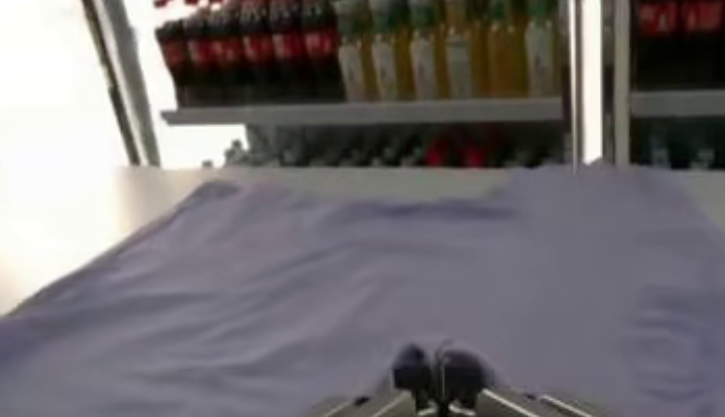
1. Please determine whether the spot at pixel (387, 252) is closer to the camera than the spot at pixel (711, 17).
Yes
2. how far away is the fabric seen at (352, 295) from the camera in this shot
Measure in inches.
21.2
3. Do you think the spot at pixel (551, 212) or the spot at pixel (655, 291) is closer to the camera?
spot at pixel (655, 291)
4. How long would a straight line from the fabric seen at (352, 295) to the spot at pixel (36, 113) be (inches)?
97.0
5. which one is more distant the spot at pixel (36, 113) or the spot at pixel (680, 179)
spot at pixel (36, 113)
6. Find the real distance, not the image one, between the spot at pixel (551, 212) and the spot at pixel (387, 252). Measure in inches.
5.9
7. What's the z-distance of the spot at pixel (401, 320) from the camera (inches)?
19.4
